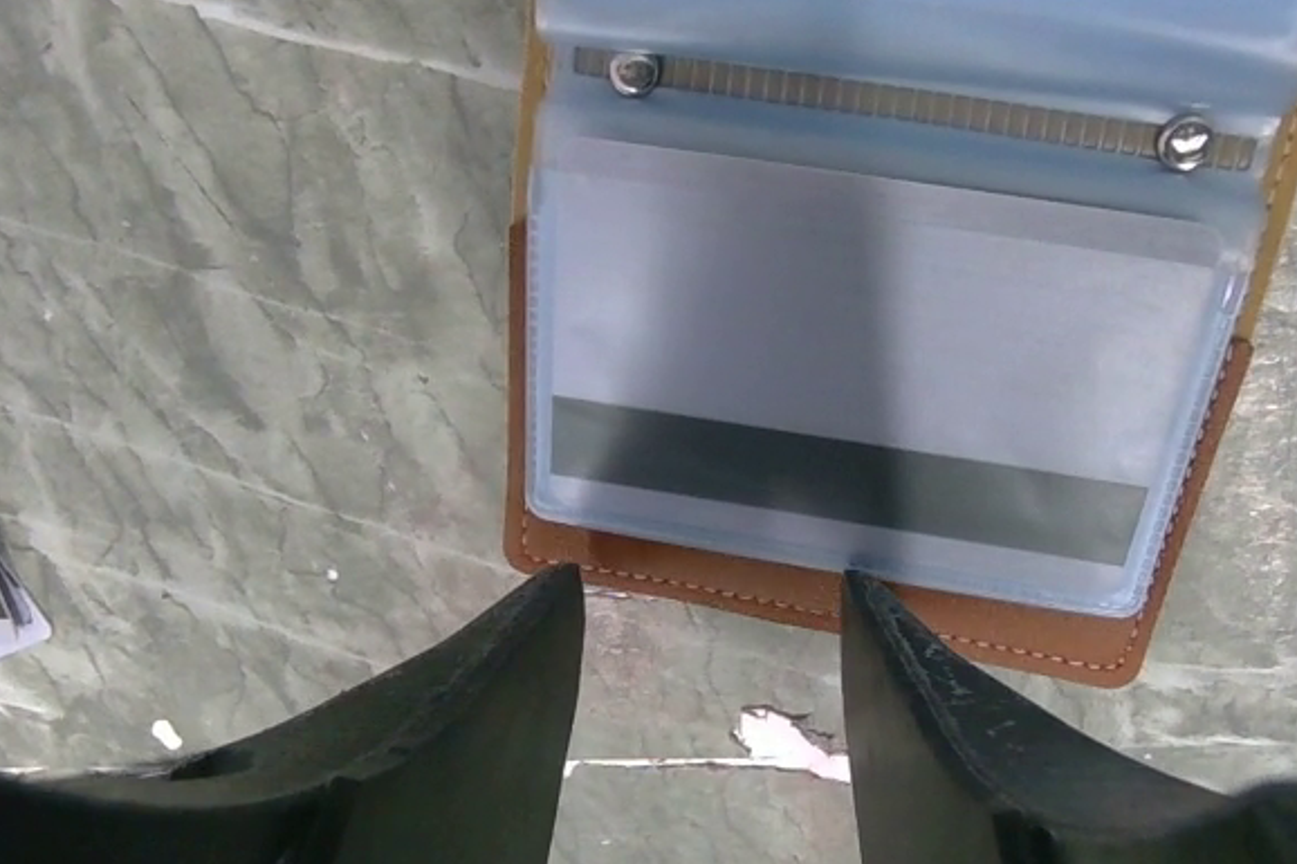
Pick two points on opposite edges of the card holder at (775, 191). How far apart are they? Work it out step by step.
Real size ≈ 9.8 cm
Edge pixels: (514, 254), (1246, 328)
Apparent size = √((1246 - 514)² + (328 - 254)²) = 736 px
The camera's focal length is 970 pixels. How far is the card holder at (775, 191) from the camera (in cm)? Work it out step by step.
Distance from the camera = focal length × real size / apparent size = 970 × 9.8 / 736 = 12.9 cm
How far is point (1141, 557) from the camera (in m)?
0.14
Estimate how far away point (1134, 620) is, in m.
0.15
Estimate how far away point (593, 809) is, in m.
0.19
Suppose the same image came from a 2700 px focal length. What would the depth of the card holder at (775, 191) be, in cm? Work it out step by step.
Distance from the camera = focal length × real size / apparent size = 2700 × 9.8 / 736 = 36.0 cm
